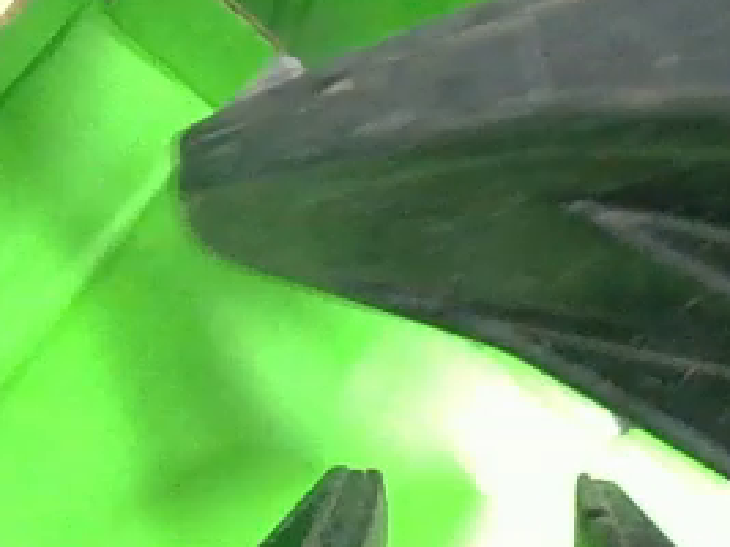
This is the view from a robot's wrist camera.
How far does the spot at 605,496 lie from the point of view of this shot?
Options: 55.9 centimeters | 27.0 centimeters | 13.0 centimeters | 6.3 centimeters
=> 13.0 centimeters
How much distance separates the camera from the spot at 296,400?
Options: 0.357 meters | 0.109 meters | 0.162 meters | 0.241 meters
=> 0.162 meters
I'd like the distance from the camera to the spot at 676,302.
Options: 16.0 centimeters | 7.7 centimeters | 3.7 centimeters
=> 7.7 centimeters
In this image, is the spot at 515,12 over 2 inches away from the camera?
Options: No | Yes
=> Yes
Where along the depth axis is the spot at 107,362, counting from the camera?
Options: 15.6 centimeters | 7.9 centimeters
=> 15.6 centimeters
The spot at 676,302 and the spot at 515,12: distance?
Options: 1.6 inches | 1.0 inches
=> 1.0 inches
